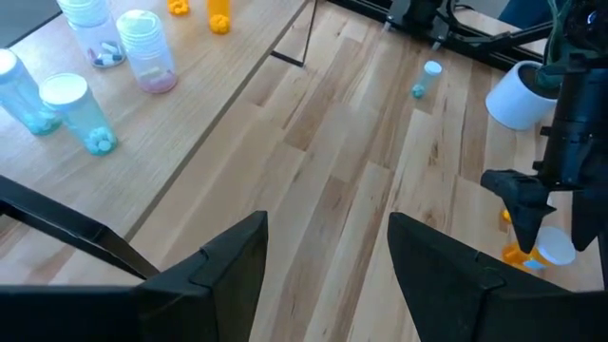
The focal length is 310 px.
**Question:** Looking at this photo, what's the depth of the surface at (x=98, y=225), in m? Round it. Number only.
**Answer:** 0.18

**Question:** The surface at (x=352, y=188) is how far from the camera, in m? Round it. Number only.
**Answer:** 0.43

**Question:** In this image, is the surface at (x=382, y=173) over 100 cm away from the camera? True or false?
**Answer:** False.

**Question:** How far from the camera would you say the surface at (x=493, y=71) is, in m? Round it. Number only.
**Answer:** 0.62

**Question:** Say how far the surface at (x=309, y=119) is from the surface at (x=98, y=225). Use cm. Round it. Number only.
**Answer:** 34

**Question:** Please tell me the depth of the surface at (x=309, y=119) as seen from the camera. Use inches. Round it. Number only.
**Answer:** 19

